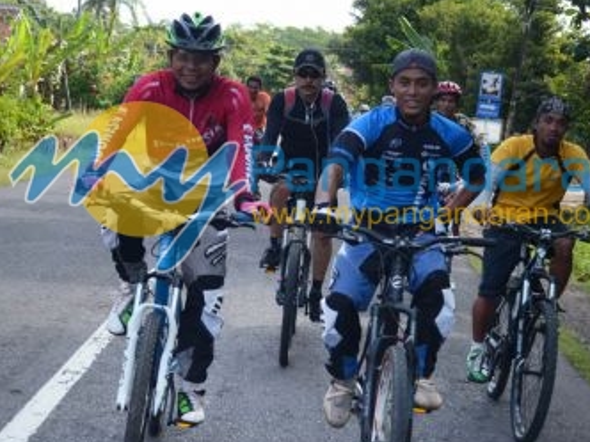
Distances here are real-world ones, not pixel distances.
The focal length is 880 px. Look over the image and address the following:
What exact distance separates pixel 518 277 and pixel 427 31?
3785 centimetres

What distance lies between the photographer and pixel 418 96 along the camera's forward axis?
449 cm

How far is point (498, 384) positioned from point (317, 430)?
58.5 inches

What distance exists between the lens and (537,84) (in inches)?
1350

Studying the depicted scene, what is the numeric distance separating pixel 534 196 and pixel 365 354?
7.10 ft

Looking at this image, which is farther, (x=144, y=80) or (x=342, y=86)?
(x=342, y=86)

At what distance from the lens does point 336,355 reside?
4537mm

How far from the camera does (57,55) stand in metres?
26.1

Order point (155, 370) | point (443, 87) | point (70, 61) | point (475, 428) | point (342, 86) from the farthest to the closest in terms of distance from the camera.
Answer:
point (342, 86)
point (70, 61)
point (443, 87)
point (475, 428)
point (155, 370)

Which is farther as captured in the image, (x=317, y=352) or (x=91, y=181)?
(x=317, y=352)

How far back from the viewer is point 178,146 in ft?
15.4

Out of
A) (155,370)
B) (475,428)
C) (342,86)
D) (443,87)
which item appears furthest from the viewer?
(342,86)

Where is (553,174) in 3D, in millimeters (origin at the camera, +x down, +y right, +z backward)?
(-312, 1746, -5924)

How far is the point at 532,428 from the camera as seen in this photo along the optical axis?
496cm

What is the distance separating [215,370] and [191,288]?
1620mm

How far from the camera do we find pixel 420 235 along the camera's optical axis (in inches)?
169

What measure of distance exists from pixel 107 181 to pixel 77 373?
1876mm

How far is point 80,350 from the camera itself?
6.11m

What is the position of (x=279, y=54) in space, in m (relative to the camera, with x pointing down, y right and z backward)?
(-12.76, -1.15, -67.18)

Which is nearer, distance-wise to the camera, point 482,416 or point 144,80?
point 144,80

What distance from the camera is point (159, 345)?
13.2ft

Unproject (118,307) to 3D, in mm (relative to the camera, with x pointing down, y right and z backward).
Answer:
(456, -929, -4704)

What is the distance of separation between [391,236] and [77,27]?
2466 cm
